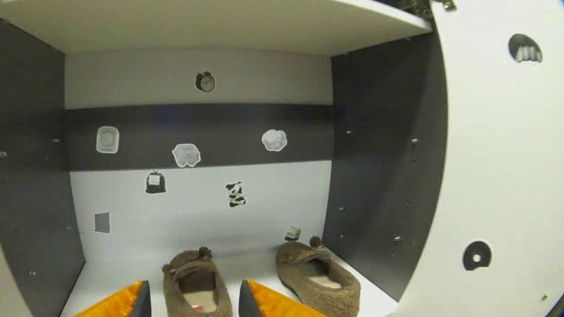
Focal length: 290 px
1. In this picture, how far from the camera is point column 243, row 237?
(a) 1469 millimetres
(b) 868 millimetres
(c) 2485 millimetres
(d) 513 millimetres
(d) 513 millimetres
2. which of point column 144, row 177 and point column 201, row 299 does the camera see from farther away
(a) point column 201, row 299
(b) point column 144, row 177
(b) point column 144, row 177
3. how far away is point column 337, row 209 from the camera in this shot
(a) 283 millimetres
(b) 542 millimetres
(b) 542 millimetres
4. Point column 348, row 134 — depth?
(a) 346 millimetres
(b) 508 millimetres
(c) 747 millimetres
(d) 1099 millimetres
(b) 508 millimetres
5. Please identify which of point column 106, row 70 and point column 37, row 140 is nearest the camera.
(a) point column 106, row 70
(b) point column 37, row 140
(b) point column 37, row 140
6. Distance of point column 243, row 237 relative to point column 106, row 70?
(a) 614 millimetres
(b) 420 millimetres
(b) 420 millimetres
